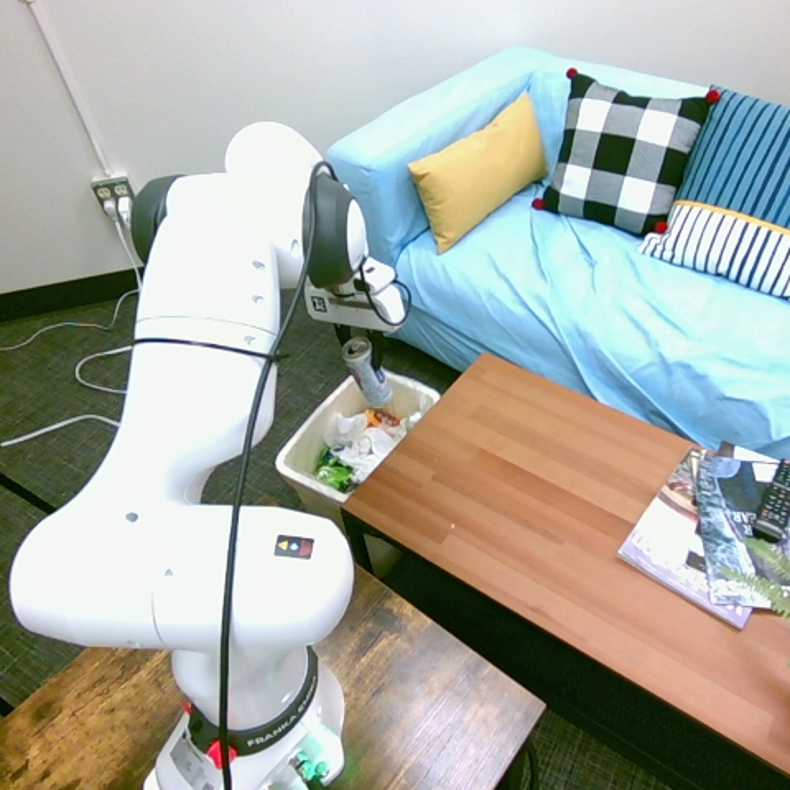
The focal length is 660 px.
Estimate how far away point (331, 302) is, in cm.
118.2
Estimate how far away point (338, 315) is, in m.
1.189
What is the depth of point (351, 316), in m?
1.175
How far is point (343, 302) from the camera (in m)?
1.168
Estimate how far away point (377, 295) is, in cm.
110.9
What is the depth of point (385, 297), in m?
1.115
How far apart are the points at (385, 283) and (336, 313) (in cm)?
13.1
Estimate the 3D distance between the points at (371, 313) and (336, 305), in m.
0.076
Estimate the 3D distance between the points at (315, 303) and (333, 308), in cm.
4.1
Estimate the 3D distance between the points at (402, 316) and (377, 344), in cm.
9.0
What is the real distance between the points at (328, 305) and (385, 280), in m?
0.140
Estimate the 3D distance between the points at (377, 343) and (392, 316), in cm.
9.7
